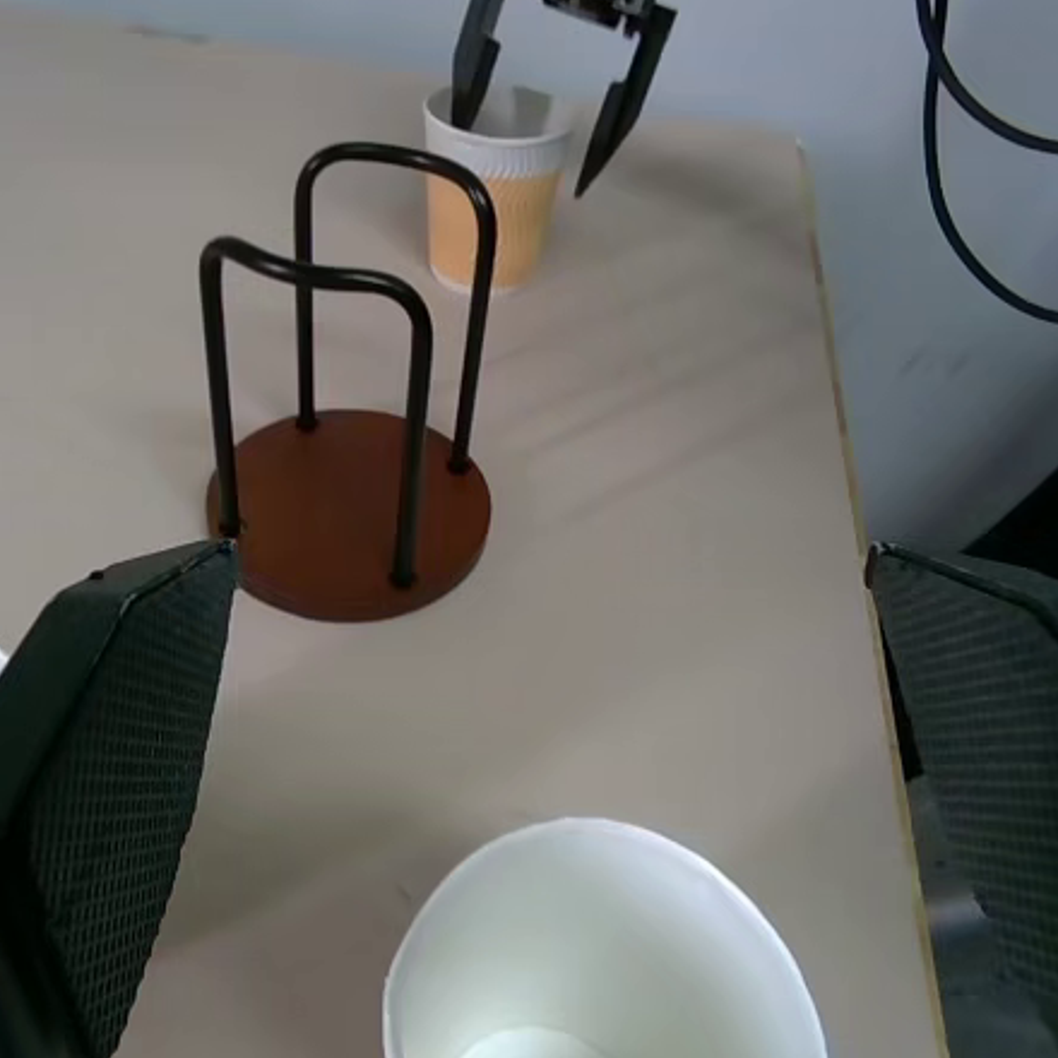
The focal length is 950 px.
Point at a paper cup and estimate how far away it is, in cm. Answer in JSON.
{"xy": [585, 946], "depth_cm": 19.4}
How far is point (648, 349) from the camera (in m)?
0.425
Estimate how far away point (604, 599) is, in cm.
31.8
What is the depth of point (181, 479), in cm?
33.9
